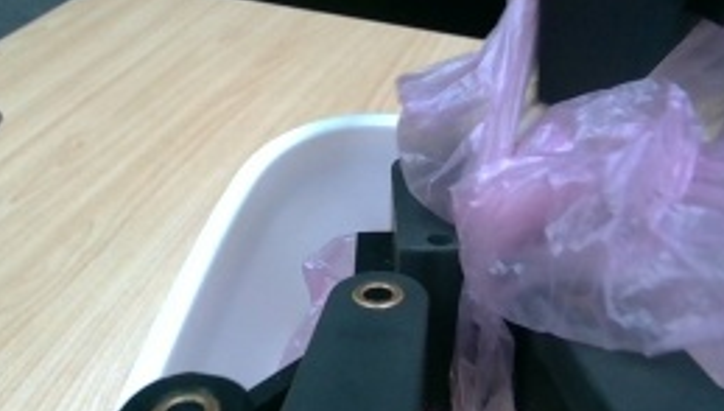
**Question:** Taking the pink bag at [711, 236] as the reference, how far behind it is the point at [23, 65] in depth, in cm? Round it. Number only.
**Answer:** 44

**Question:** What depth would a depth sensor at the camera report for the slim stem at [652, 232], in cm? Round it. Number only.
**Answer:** No slim stem in this image

